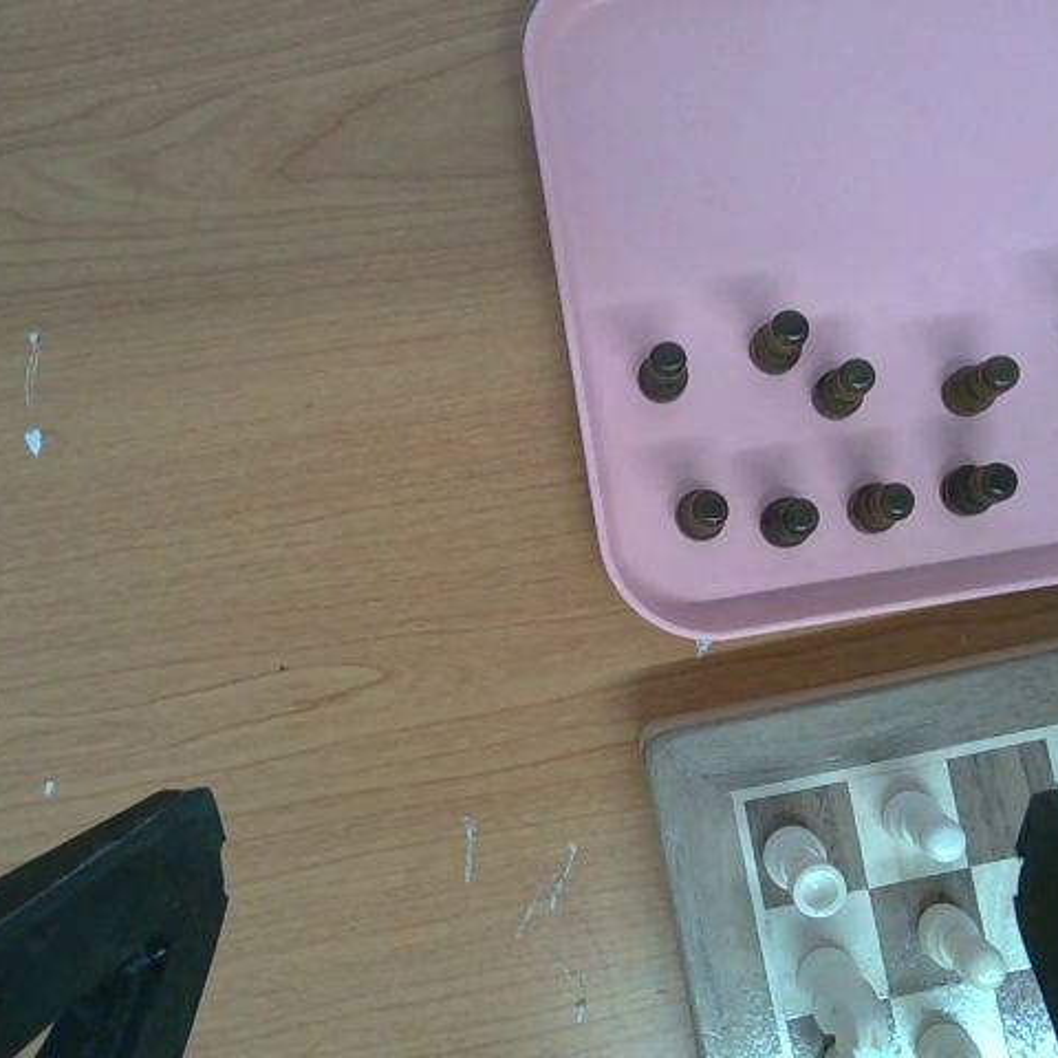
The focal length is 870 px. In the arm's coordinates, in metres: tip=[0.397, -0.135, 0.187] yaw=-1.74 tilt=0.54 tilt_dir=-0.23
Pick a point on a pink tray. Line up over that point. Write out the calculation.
Pink tray: pixel (935, 177)
Where the gripper would land: (600, 703)
Offset right in the image ≈ 0.109 m
Offset up in the image ≈ 0.171 m
Image right, in the arm's axes = (cos(yaw), sin(yaw)) = (cos(-1.74), sin(-1.74)) = (-0.168, -0.986)
Image up, in the arm's axes = (-sin(yaw), cos(yaw)) = (0.986, -0.168)
Move = offset right × image right + offset up × image up = 0.109 × (-0.168, -0.986) + 0.171 × (0.986, -0.168) = (0.150, -0.136) m
New position = tip + move = (0.397, -0.135) + (0.150, -0.136) = (0.547, -0.271) m
Length of the move = √(0.150² + (-0.136)²) = 0.202 m
Lined up already (within 0.02 m)? 0.202 ≥ 0.02, so no
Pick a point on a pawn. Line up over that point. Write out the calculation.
Pawn: pixel (948, 937)
Where the gripper would land: (600, 703)
Offset right in the image ≈ 0.093 m
Offset up in the image ≈ -0.060 m
Image right, in the arm's axes = (cos(yaw), sin(yaw)) = (cos(-1.74), sin(-1.74)) = (-0.168, -0.986)
Image up, in the arm's axes = (-sin(yaw), cos(yaw)) = (0.986, -0.168)
Move = offset right × image right + offset up × image up = 0.093 × (-0.168, -0.986) + (-0.060) × (0.986, -0.168) = (-0.075, -0.082) m
New position = tip + move = (0.397, -0.135) + (-0.075, -0.082) = (0.322, -0.217) m
Length of the move = √((-0.075)² + (-0.082)²) = 0.111 m
Lined up already (within 0.02 m)? 0.111 ≥ 0.02, so no
